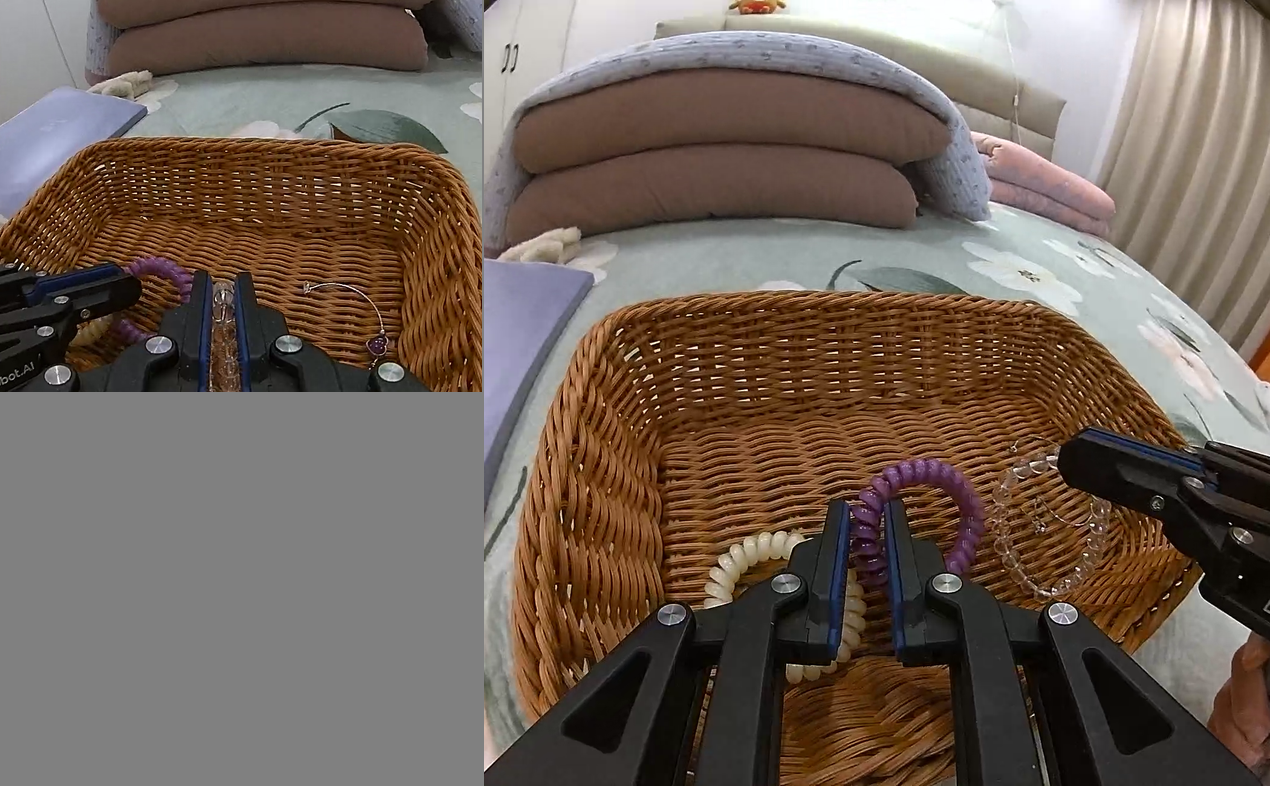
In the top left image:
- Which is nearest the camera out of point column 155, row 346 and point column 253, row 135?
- Point column 155, row 346.
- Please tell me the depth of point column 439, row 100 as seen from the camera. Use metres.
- Approx. 0.357 metres.
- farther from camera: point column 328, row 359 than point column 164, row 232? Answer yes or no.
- No.
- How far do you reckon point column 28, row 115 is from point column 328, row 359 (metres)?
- Approx. 0.508 metres.
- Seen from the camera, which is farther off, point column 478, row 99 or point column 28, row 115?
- Point column 28, row 115.
